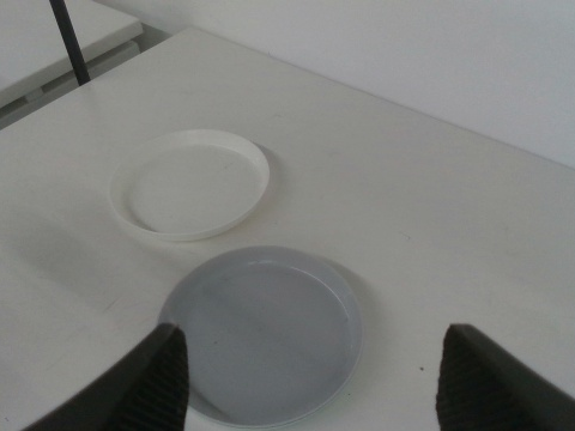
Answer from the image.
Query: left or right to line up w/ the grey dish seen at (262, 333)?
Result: left
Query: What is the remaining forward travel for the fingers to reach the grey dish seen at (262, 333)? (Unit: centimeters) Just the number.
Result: 32.5
